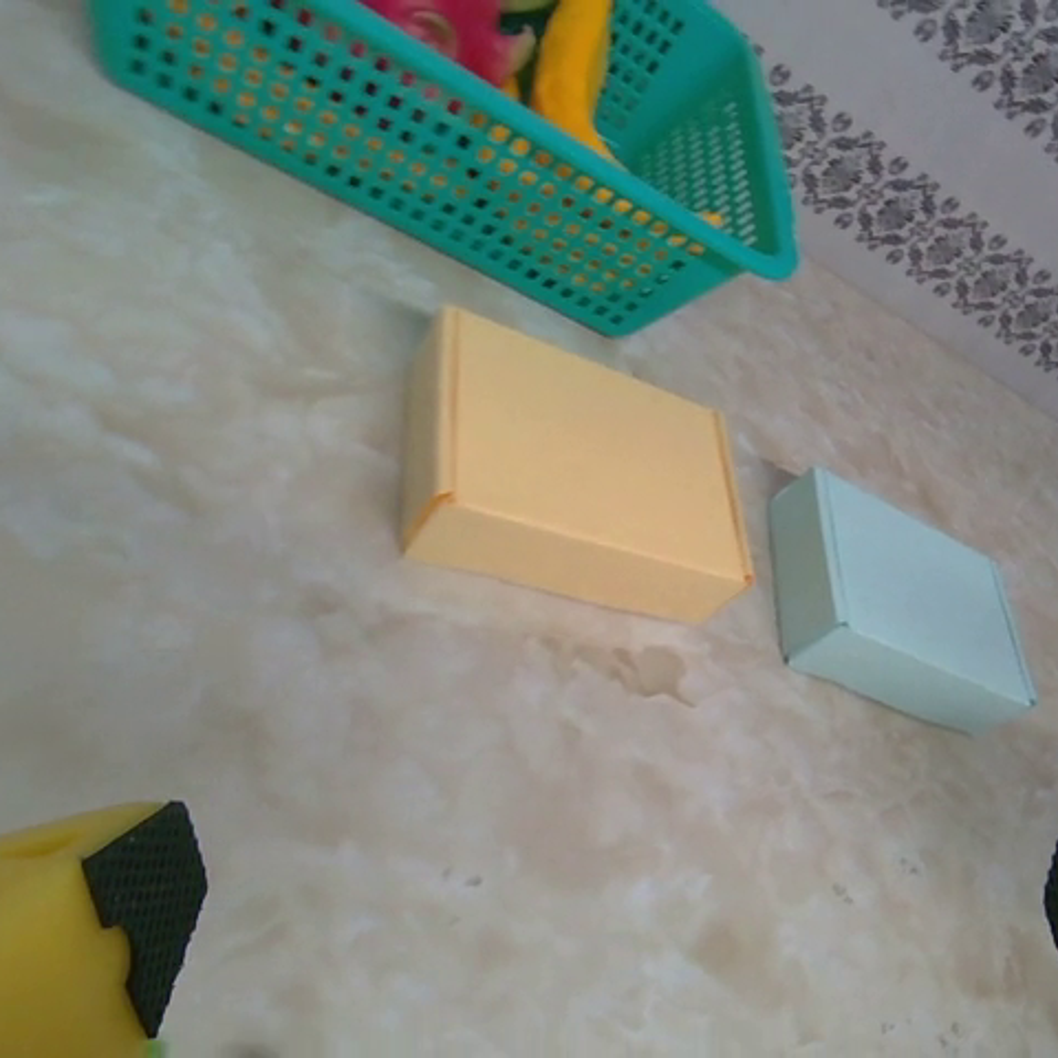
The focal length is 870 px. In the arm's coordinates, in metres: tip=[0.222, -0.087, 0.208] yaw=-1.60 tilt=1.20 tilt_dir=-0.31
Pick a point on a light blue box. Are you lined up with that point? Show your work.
Light blue box: pixel (893, 611)
Going straight down, the gripper lands at: (182, 1045)
Offset right in the image ≈ 0.273 m
Offset up in the image ≈ 0.211 m
Image right, in the arm's axes = (cos(yaw), sin(yaw)) = (cos(-1.60), sin(-1.60)) = (-0.029, -1.000)
Image up, in the arm's axes = (-sin(yaw), cos(yaw)) = (1.000, -0.029)
Move = offset right × image right + offset up × image up = 0.273 × (-0.029, -1.000) + 0.211 × (1.000, -0.029) = (0.203, -0.279) m
New position = tip + move = (0.222, -0.087) + (0.203, -0.279) = (0.425, -0.366) m
Distance to move = √(0.203² + (-0.279)²) = 0.345 m
Lined up (within 0.02 m)? 0.345 ≥ 0.02, so no
